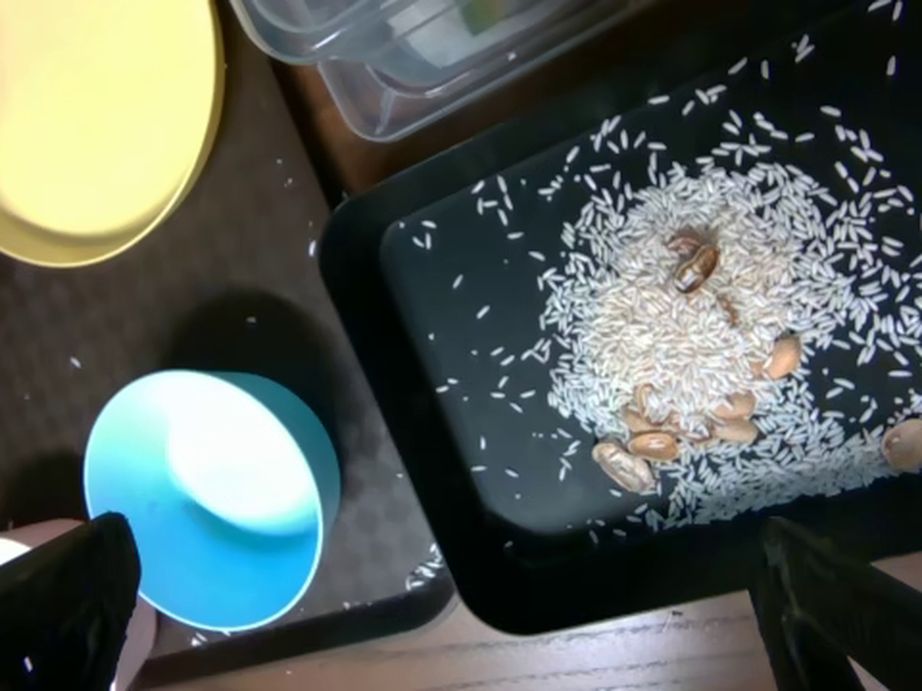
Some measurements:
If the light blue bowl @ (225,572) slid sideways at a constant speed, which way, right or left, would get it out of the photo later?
Right

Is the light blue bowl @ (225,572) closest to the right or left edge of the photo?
Left

